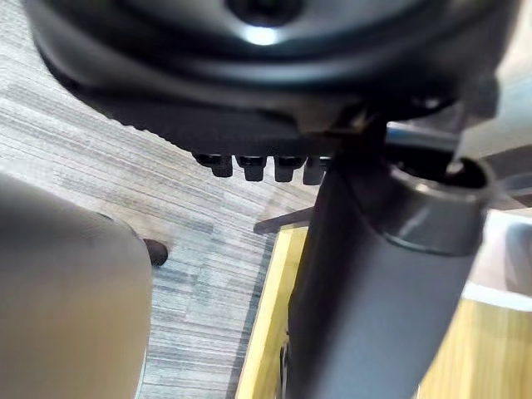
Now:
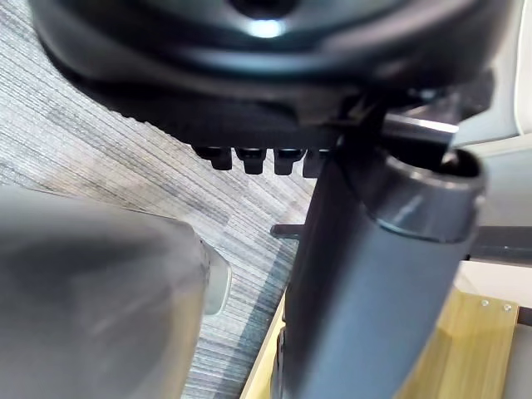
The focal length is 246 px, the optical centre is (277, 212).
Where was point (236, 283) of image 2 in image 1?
[231, 279]
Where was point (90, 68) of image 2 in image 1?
on the gripper
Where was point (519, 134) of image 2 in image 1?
hidden
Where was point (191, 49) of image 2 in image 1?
on the gripper
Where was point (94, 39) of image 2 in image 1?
on the gripper
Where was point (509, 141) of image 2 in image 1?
hidden
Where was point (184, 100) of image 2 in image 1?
on the gripper
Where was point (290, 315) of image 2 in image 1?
on the gripper
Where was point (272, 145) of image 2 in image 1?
on the gripper
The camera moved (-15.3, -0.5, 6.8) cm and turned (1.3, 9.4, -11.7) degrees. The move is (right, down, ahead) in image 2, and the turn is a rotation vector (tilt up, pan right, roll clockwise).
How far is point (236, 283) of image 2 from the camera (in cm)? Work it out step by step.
Match in image 1: (231, 279)
Lens distortion: small
Corrected for the turn = (231, 279) rotated by (-1.3, -9.4, 11.7) degrees = (173, 273)
Parallax in x = 173 − 236 = -63 px
Pixels from centre = 173 − 277 = -104 px
Depth = (focal length × move right − pixels from centre × move ahead) / parallax = (246 × (-15.3) − (-104) × 6.8) / (-63) = (-3763.8 − (-707.2)) / (-63) = -3056.6 / (-63) = 48.5 cm
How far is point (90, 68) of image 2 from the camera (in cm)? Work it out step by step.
Match in image 1: it moves with the camera, so can't triangulate
Depth ≈ 4.4 cm
